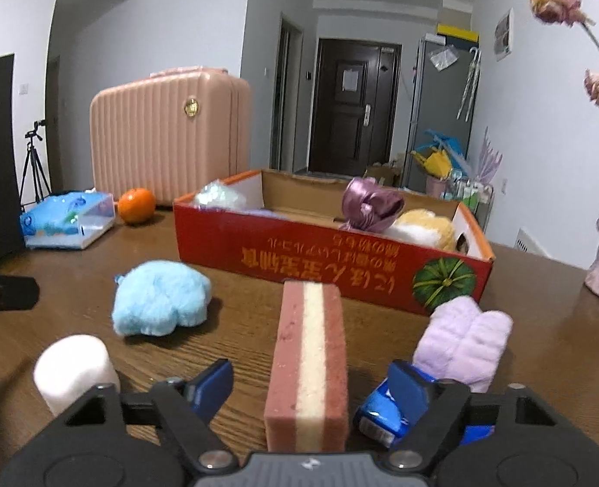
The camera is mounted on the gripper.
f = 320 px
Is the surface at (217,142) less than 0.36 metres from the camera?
No.
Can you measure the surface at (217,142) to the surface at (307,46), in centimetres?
424.9 centimetres.
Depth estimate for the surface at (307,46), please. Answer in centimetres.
385.2 centimetres.
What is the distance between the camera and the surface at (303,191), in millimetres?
520 millimetres.
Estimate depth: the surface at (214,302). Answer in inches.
11.3 inches.
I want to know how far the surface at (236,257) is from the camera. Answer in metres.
0.330 metres.
